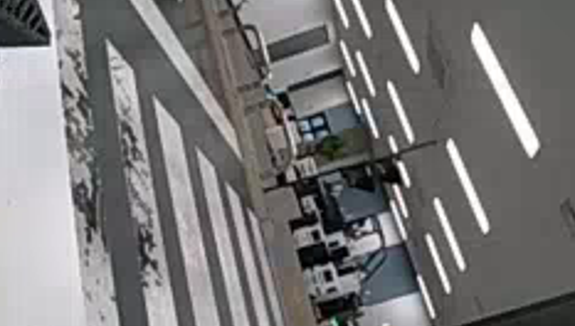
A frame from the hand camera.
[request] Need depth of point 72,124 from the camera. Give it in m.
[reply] around 2.470 metres
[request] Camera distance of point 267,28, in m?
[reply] around 8.436 metres
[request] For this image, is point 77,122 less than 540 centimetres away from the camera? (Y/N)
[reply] Y
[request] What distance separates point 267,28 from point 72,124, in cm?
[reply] around 630.2 centimetres
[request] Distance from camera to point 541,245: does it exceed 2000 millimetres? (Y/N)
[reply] Y
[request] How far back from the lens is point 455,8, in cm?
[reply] around 534.8 centimetres
